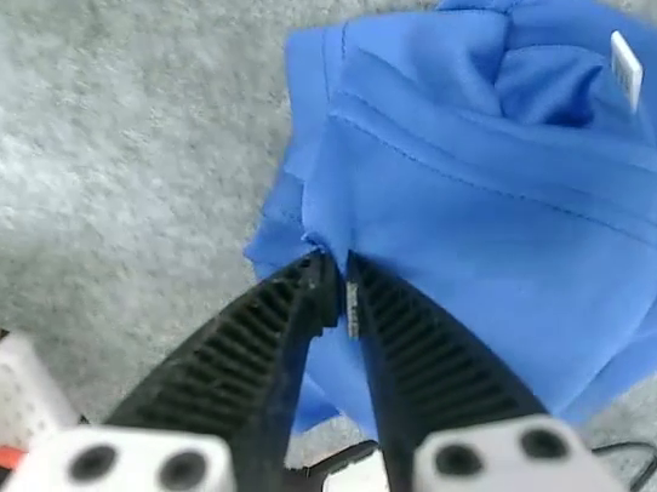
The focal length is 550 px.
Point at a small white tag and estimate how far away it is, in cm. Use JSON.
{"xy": [627, 68], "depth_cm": 16.1}
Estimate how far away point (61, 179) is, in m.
0.202
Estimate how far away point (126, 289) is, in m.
0.224
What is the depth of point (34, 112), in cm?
19.0
